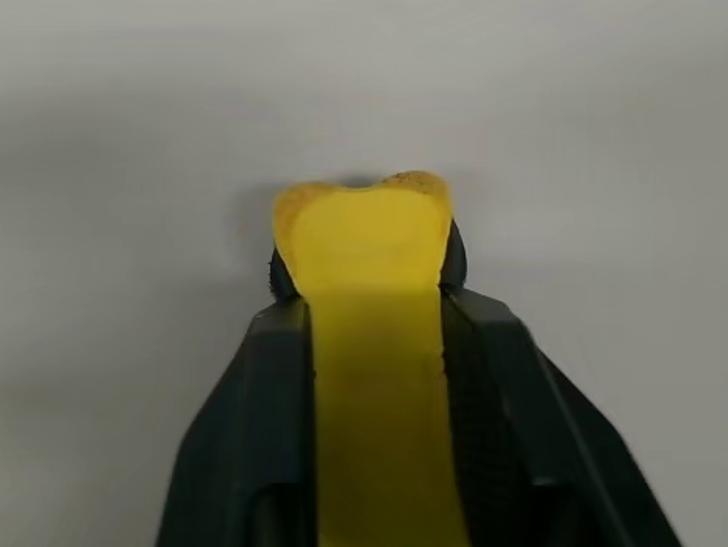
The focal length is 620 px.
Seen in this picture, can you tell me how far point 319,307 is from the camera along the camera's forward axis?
0.091 m

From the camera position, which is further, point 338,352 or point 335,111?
point 335,111

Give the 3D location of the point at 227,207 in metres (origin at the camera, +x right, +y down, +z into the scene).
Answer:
(-0.028, -0.014, 0.125)

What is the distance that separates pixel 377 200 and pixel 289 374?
0.037m

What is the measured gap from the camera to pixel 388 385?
8.9cm

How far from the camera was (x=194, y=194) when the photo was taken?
125mm

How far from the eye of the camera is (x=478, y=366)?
0.076 metres

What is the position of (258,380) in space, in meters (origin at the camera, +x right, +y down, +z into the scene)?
(-0.012, 0.012, 0.069)

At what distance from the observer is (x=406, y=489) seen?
85mm

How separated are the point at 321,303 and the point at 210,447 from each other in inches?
1.23

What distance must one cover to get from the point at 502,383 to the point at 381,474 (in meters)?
0.025

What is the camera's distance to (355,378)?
88mm

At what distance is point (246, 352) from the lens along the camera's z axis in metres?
0.075

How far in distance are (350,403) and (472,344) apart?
20 mm

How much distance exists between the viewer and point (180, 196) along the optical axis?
4.91 inches

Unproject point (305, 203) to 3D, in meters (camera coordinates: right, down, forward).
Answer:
(-0.009, -0.011, 0.096)

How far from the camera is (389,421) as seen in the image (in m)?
0.088

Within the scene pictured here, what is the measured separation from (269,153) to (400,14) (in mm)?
48

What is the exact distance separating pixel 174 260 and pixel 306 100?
4.5cm
